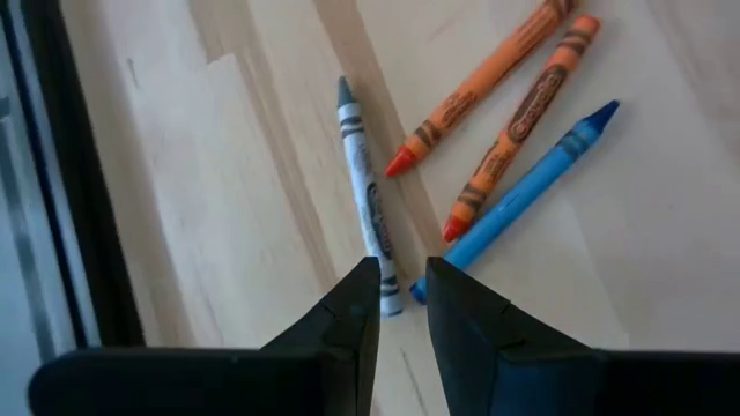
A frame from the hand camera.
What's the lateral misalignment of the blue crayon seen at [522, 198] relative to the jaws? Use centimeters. It's 4.0cm right.
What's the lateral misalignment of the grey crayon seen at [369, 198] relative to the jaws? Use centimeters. It's 1.1cm left.
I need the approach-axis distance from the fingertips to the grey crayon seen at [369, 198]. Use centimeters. Still 3.4cm.
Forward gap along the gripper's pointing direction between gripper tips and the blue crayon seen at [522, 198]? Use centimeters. Something like 2.2cm.
